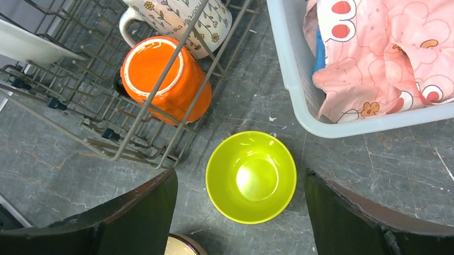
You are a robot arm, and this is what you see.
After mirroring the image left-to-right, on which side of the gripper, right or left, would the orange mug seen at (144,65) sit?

right

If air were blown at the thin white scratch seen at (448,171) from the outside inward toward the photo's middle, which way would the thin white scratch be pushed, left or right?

left

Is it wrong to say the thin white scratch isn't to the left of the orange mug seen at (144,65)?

no

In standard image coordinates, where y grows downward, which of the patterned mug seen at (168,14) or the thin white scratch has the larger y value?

the thin white scratch

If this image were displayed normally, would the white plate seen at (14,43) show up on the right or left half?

left

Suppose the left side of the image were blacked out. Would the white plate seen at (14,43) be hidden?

yes

